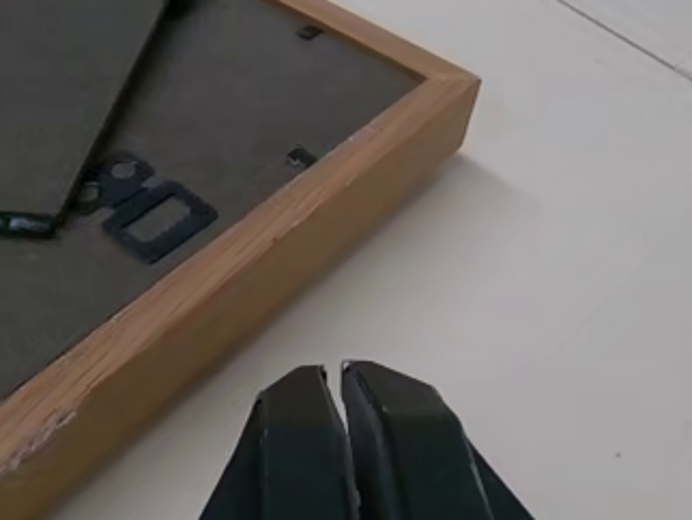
Given 300 mm, is the stand @ (59,59) nearer the camera than that? Write 1 for yes and 0 for no.

1

Calculate the distance from the surface at (63,63) to the stand @ (59,59).

2 mm

Note to self: check how much farther the surface at (523,164) is from the camera than the surface at (336,108).

40 mm

